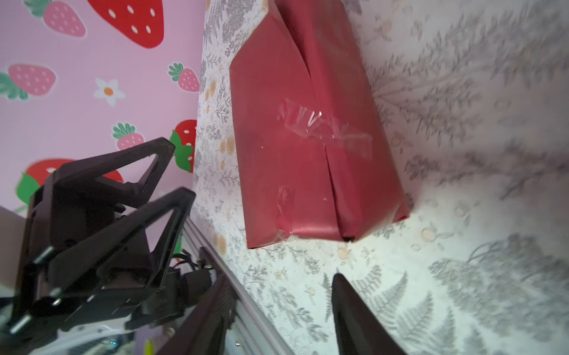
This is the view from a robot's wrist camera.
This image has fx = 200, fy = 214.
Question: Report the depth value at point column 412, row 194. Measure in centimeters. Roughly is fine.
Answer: 16

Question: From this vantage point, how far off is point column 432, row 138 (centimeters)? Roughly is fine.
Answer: 15

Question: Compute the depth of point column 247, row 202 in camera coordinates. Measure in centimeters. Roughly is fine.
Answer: 20

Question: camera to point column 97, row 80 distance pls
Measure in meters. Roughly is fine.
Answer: 0.50

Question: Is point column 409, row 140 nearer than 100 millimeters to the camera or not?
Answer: No.

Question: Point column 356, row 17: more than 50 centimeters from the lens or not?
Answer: No.

